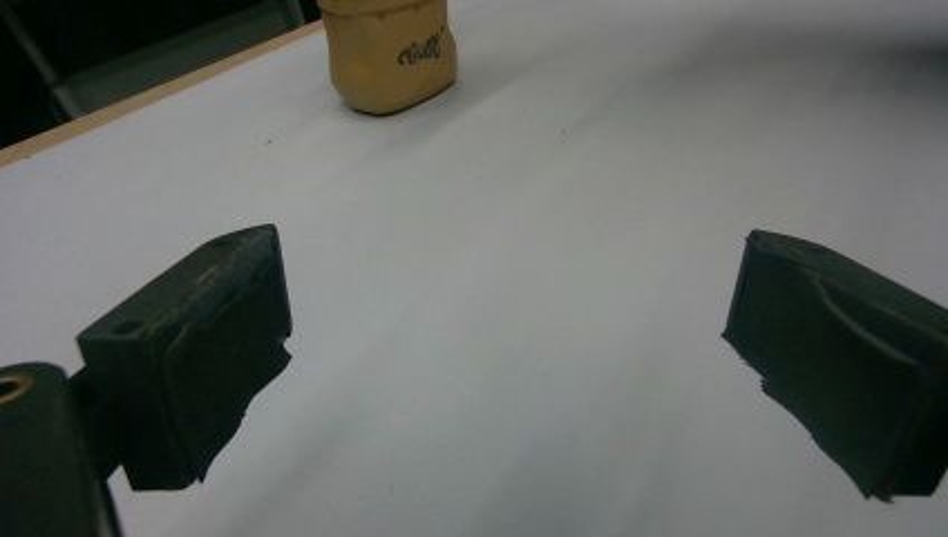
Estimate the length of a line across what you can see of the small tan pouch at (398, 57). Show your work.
Physical span: about 7.9 cm
Endpoints: (329, 57), (454, 57)
Apparent span = 454 - 329 = 125 px
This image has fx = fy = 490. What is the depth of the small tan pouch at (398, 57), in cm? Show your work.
Depth = focal length * physical span / apparent span = 490 * 7.9 / 125 = 31.0 cm
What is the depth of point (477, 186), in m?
0.24
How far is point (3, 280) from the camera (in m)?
0.23
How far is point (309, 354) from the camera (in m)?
0.18
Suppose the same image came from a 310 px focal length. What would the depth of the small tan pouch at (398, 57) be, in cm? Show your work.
Depth = focal length * physical span / apparent span = 310 * 7.9 / 125 = 19.6 cm
